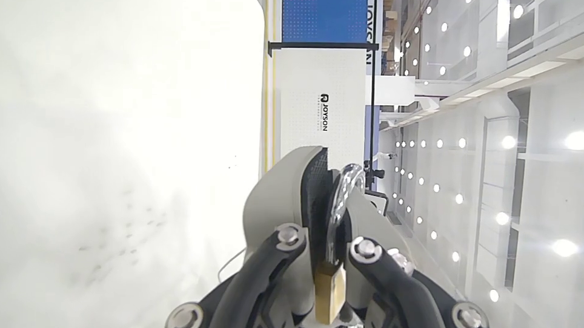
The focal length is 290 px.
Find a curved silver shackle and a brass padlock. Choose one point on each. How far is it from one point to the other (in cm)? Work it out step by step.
Curved silver shackle: pixel (352, 175), depth ≈ 14.8 cm
Brass padlock: pixel (328, 279), depth ≈ 13.8 cm
Offset across the image ≈ 5.1 cm
Depth offset = 14.8 − 13.8 = 1.0 cm
Distance = √(offset across the image² + depth offset²) = √(5.1² + 1.0²) = 5.2 cm
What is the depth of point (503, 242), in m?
5.313
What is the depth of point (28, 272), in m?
0.178
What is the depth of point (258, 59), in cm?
62.6
